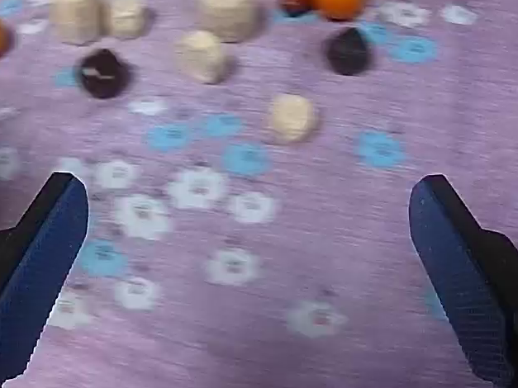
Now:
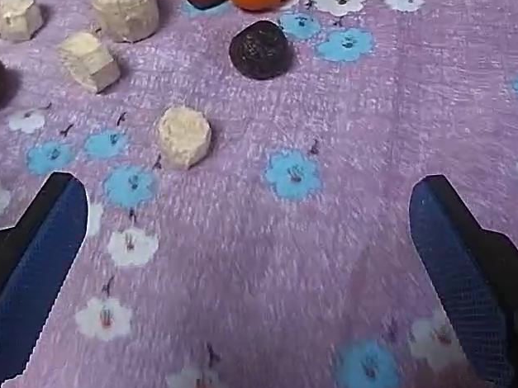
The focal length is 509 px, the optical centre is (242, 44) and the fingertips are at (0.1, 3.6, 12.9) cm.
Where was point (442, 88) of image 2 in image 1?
[492, 85]
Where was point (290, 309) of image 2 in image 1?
[388, 253]
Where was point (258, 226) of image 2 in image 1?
[356, 188]
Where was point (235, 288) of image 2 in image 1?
[342, 237]
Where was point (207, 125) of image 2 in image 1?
[313, 110]
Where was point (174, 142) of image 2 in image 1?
[285, 122]
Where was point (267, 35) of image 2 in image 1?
[354, 40]
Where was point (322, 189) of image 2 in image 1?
[405, 160]
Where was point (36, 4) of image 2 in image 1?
[142, 7]
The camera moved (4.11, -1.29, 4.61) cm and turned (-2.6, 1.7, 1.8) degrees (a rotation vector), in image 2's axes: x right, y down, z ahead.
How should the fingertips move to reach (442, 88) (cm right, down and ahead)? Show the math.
Match in image 1: (492, 85)
Lens distortion: large, but it mostly cancels out here
Without the rotation = (492, 85) rotated by (2.6, -1.7, -1.8) degrees = (474, 54)
Shift in y = 54 - 88 = -34 px
Pixels from centre = 54 - 44 = 10 px
Depth = (focal length * move down - pixels from centre * move ahead) / shift = (509 * (-1.29) - 10 * 4.61) / (-34) = (-656.61 - 46.1) / (-34) = -702.71 / (-34) = 20.7 cm
Right of the camera: about 8.6 cm
Down from the camera: about 1.9 cm
From the fingertips = (right, down, depth) - fingertips = (8.6, 1.9, 20.7) - (0.1, 3.6, 12.9) = (8.5, -1.7, 7.8) cm
Would the fingertips close on that exact spot? no
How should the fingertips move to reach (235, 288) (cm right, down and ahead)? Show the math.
Match in image 1: (342, 237)
Lens distortion: too large to triangulate
Depth by eye: about 16.2 cm
Right of the camera: about -0.3 cm
Down from the camera: about 8.5 cm
From the fingertips = (right, down, depth) - fingertips = (-0.3, 8.5, 16.2) - (0.1, 3.6, 12.9) = (-0.4, 4.9, 3.3) cm
Would the fingertips close on that exact spot? no
